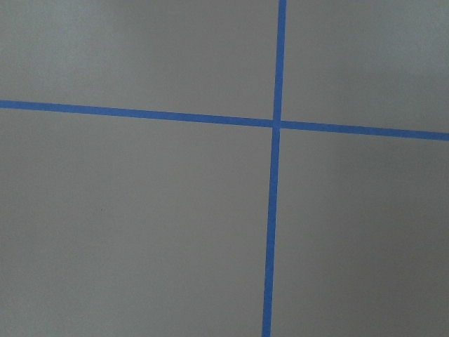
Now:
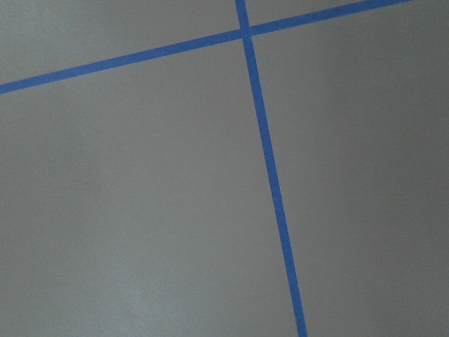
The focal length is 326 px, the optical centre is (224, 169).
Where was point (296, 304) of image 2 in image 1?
out of view
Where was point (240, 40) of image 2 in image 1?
[271, 128]
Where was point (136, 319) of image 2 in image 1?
out of view
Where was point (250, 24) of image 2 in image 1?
[281, 119]
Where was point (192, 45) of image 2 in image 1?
[230, 121]
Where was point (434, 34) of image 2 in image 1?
[423, 168]
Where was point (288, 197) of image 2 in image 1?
[278, 272]
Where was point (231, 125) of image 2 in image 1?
[245, 194]
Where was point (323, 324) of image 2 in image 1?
out of view
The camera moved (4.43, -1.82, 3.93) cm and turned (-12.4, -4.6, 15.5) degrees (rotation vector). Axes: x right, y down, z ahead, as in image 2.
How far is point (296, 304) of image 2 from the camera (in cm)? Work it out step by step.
In image 1: out of view, so can't triangulate
Depth by eye ≈ 36.8 cm
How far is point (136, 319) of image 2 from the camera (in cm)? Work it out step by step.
In image 1: out of view, so can't triangulate
Depth by eye ≈ 38.2 cm
